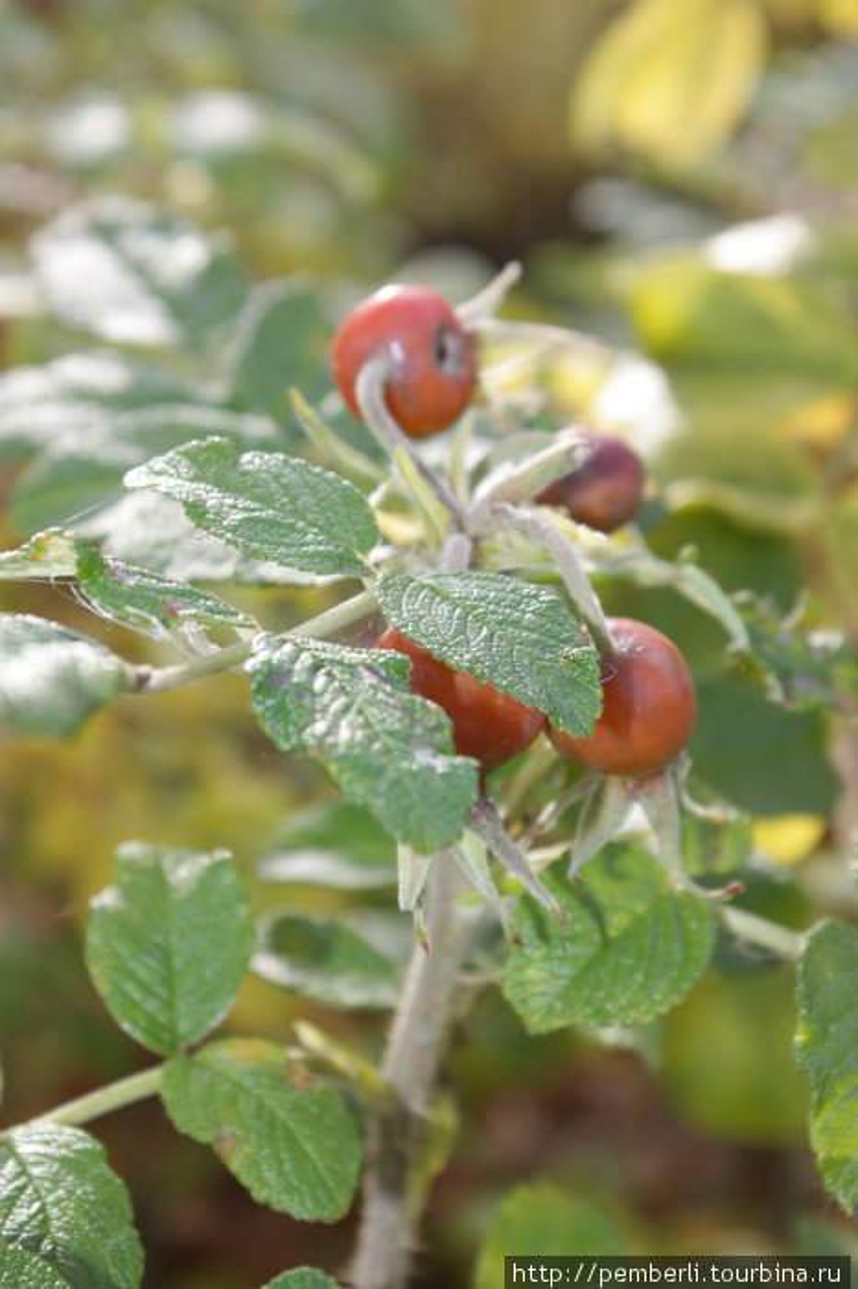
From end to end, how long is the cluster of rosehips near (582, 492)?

Around 71 millimeters.

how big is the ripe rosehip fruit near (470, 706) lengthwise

Around 20 millimeters.

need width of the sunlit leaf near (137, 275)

Around 25 millimeters.

